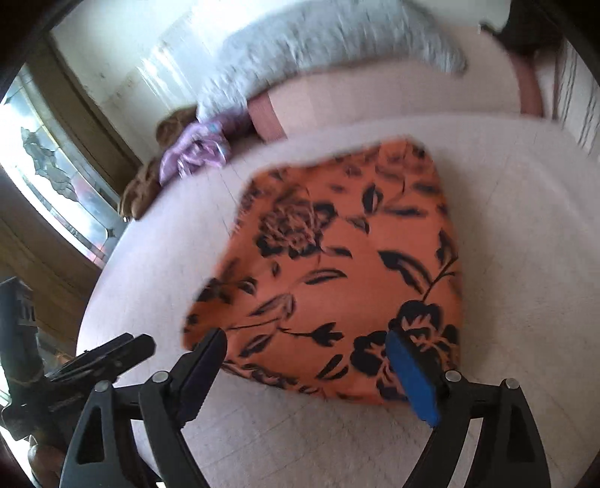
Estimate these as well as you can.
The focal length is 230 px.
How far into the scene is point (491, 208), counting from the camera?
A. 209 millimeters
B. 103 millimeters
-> A
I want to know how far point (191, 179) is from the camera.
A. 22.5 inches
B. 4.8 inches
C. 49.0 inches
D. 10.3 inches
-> A
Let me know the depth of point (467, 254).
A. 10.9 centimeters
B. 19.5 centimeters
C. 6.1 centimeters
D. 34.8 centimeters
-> B
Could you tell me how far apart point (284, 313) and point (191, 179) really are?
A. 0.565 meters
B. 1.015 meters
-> A
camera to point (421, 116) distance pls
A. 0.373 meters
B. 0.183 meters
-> A
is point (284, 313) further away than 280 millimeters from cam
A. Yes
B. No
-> B
